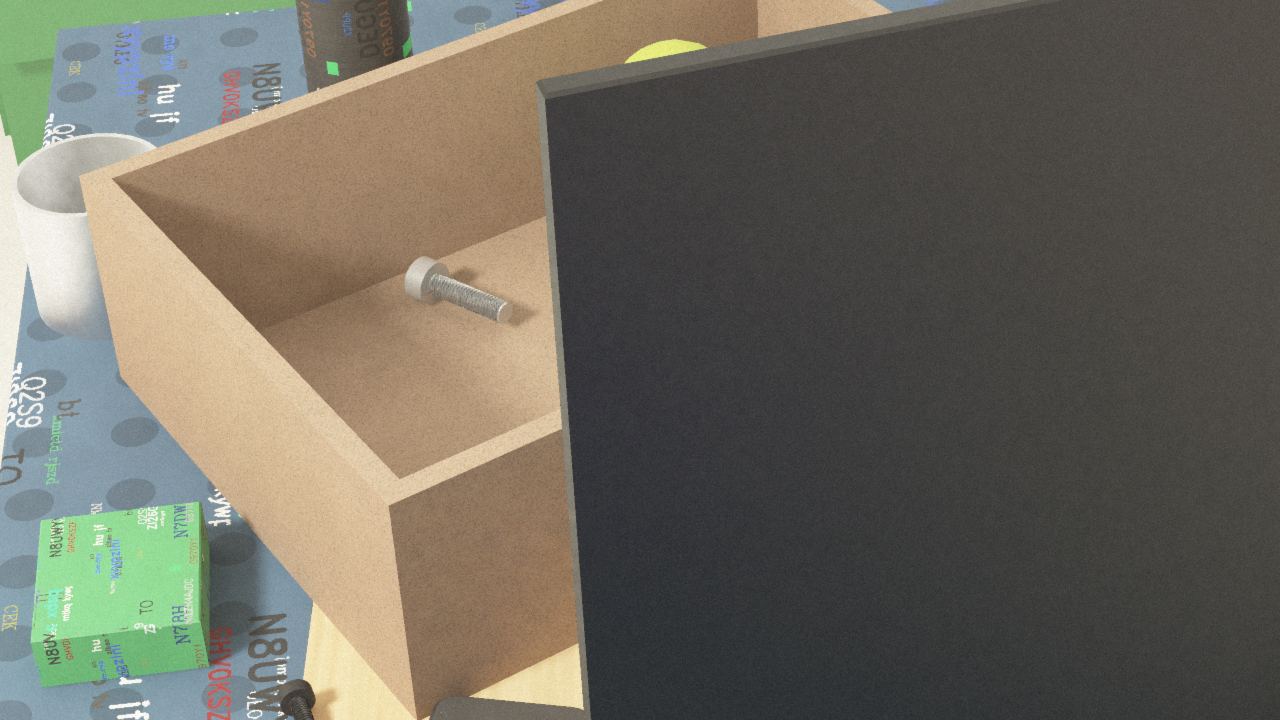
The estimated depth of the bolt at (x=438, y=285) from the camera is 1.29 metres.
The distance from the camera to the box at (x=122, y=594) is 1.10 metres.
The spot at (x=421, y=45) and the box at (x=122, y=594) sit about 0.53 metres from each other.
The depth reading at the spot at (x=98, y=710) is 1.08 metres.
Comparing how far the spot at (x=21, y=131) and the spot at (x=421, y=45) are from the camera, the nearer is the spot at (x=421, y=45).
